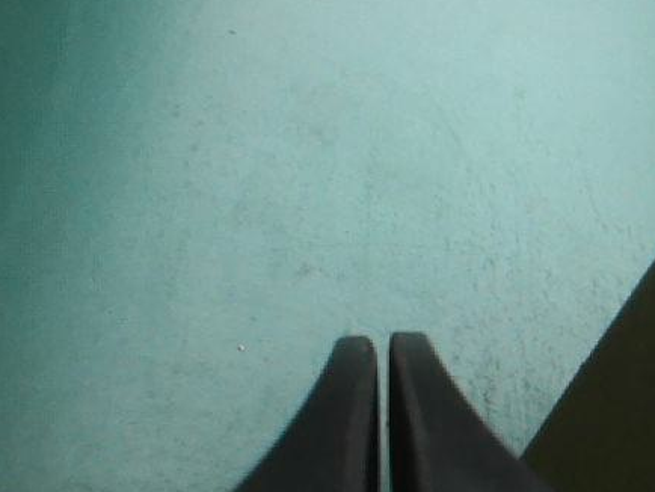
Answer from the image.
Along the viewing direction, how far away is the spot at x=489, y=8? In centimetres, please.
about 50.0 cm
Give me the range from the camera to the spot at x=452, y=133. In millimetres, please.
about 425 mm
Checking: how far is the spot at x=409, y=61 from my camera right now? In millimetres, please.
about 437 mm
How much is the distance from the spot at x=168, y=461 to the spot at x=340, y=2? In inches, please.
about 10.9 in
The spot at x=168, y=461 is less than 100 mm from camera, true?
no
